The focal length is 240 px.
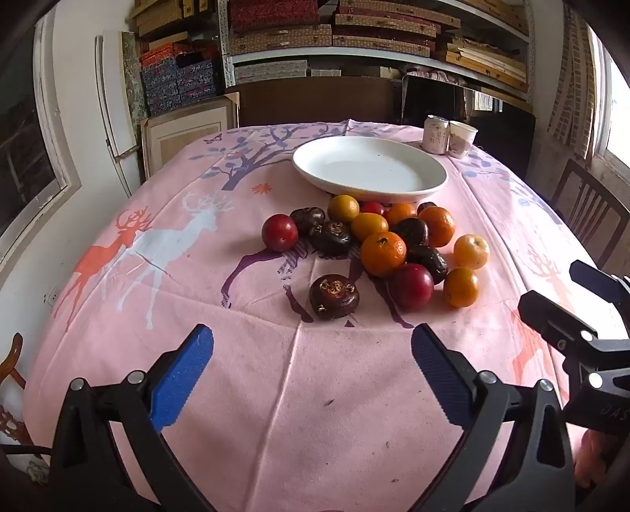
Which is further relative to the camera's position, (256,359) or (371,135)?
(371,135)

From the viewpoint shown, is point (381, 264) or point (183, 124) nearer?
point (381, 264)

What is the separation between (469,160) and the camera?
0.461 metres

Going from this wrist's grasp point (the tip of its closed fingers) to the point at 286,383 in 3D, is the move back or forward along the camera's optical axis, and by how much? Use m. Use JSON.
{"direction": "forward", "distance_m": 0.024}

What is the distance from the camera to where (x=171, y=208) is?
0.329m

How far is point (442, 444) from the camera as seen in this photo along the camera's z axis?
107 mm

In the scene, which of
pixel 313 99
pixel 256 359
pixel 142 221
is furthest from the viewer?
pixel 313 99

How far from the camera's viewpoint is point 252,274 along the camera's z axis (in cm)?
23.5

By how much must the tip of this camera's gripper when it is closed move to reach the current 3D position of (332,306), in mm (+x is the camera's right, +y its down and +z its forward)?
(16, 2, 55)

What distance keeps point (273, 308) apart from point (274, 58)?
133.7 cm

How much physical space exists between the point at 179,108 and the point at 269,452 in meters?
1.526

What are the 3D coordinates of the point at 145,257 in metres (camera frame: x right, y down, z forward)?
(-0.208, -0.002, 0.252)

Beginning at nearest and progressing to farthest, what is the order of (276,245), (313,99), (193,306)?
(193,306)
(276,245)
(313,99)

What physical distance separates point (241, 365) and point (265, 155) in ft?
1.389

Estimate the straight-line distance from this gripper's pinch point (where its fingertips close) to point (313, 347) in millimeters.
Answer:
56

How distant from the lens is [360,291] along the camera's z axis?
0.217 metres

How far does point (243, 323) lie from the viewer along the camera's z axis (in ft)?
0.635

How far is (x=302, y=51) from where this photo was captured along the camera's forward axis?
0.891m

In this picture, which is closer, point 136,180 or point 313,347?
point 313,347

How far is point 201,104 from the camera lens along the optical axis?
3.324 ft

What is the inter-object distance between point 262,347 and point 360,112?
4.164ft

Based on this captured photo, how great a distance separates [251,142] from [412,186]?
0.408 meters

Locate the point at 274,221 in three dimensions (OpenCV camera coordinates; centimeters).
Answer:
(-3.8, -3.9, 24.2)

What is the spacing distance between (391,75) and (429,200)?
117.8 cm

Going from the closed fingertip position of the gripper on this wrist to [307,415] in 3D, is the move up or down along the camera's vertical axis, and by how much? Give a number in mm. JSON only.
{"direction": "down", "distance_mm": 68}

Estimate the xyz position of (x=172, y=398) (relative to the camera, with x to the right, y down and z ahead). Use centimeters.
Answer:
(-4.9, 4.9, 6.5)

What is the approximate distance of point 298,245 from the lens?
265 mm
